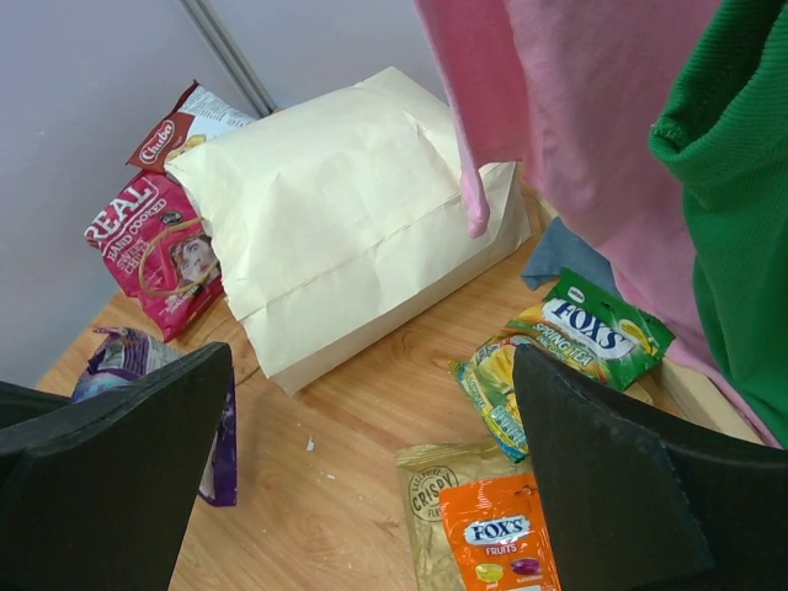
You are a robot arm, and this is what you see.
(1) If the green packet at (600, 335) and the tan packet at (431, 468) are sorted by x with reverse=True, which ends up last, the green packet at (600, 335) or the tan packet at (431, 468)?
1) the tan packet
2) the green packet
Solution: 1
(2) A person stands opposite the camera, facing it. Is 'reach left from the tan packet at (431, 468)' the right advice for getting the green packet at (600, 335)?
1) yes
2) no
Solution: 1
